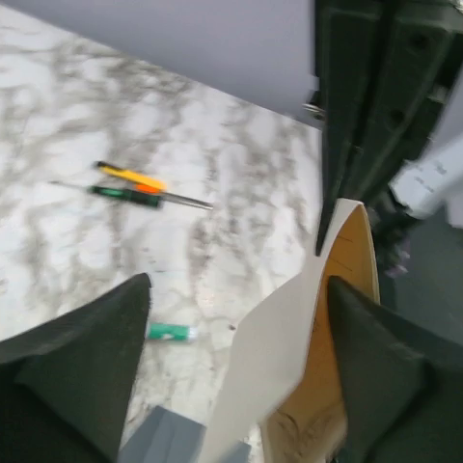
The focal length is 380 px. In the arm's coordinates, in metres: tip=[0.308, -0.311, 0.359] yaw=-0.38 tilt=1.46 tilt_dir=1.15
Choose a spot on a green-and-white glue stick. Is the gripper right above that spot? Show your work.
Green-and-white glue stick: pixel (162, 332)
Spot straight below the gripper: (137, 411)
Offset right in the image ≈ 0.013 m
Offset up in the image ≈ 0.085 m
Image right, in the arm's axes = (cos(yaw), sin(yaw)) = (cos(-0.38), sin(-0.38)) = (0.929, -0.371)
Image up, in the arm's axes = (-sin(yaw), cos(yaw)) = (0.371, 0.929)
Move = offset right · image right + offset up · image up = 0.013 · (0.929, -0.371) + 0.085 · (0.371, 0.929) = (0.044, 0.074) m
Goal = tip + move = (0.308, -0.311) + (0.044, 0.074) = (0.352, -0.237) m
Distance to move = √(0.044² + 0.074²) = 0.086 m
Lined up (within 0.02 m)? 0.086 ≥ 0.02, so no
